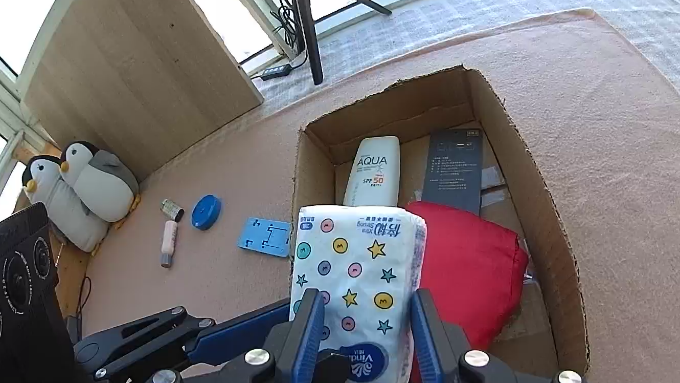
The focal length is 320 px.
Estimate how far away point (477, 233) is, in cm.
19.1
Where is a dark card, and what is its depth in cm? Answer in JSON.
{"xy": [453, 168], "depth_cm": 26.0}
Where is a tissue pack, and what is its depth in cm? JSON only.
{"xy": [358, 291], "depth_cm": 11.0}
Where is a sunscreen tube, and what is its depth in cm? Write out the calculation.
Location: (375, 173)
Endpoints: (350, 171), (399, 171)
Apparent size = 399 - 350 = 49 px
Real size: about 4.2 cm
Depth = focal length * real size / apparent size = 320 * 4.2 / 49 = 27.4 cm
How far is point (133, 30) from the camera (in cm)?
34.4
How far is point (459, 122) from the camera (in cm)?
28.0
